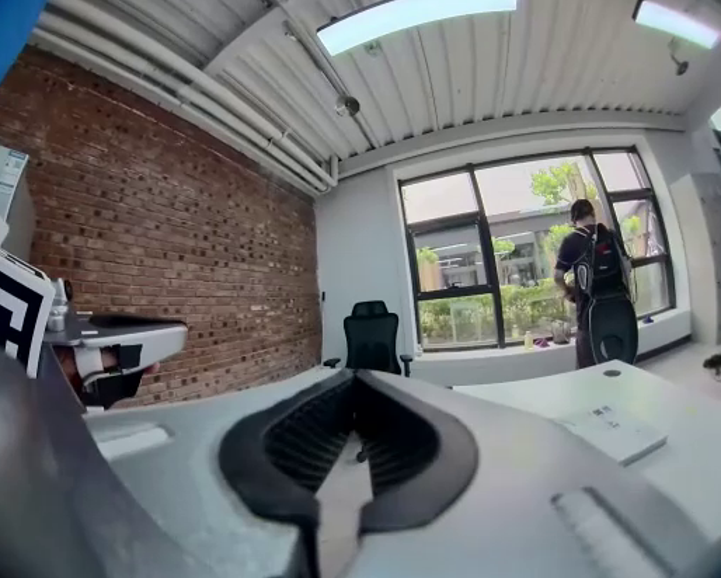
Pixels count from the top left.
Quick one: depth of the spot at [392, 230], in m? -> 2.35 m
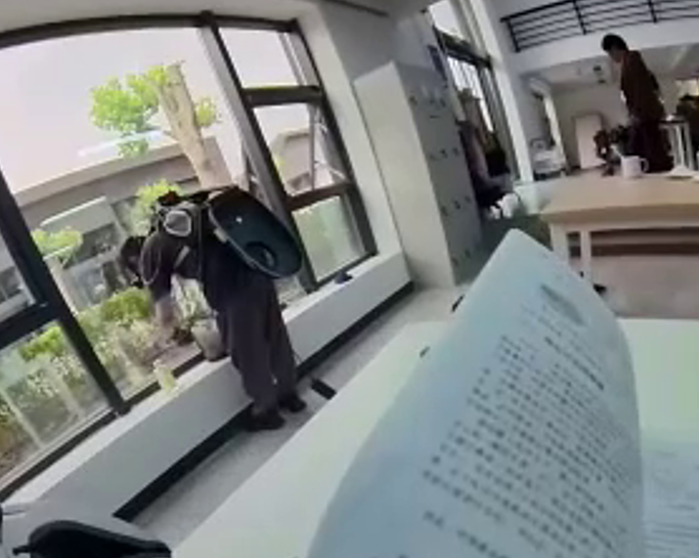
Quick one: depth of the spot at [355, 104], in m? -> 3.32 m
